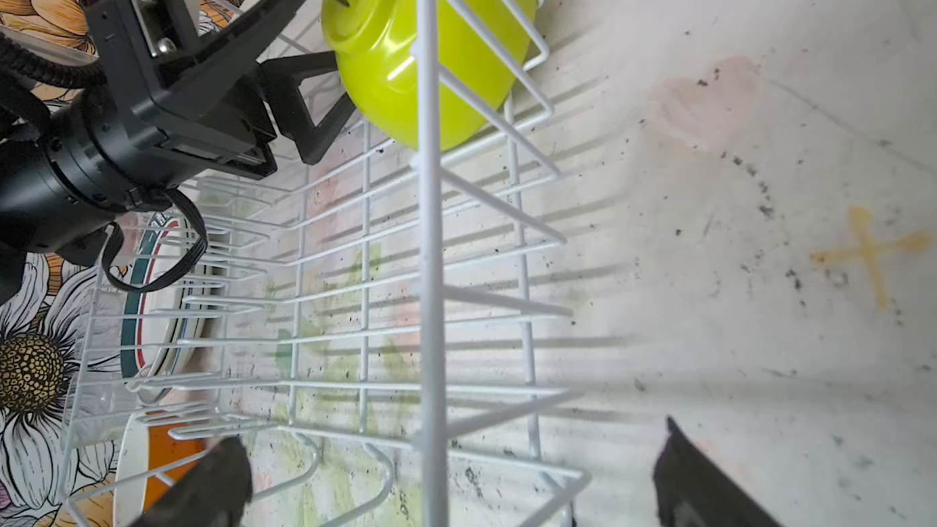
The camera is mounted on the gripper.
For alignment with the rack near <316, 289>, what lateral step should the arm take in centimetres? left 9.9 centimeters
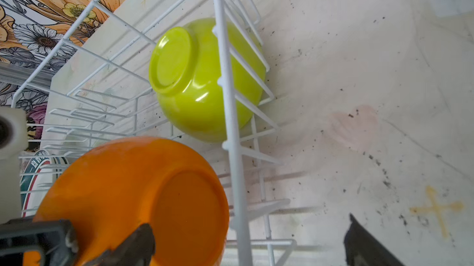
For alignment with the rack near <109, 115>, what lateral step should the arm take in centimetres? left 25.7 centimeters
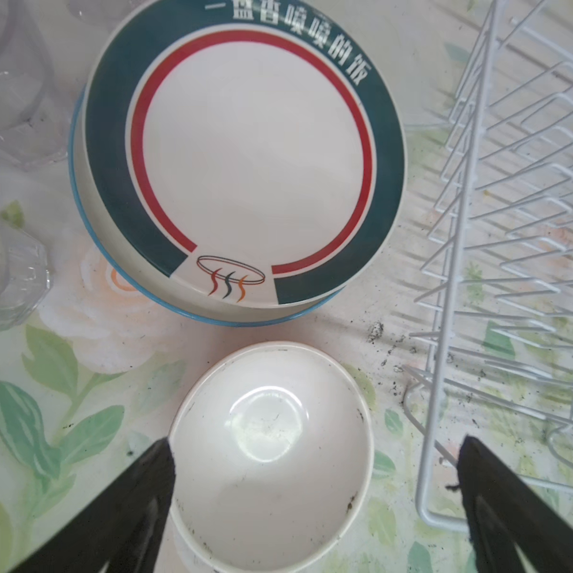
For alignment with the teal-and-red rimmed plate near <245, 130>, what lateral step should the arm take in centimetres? left 4.8 centimeters
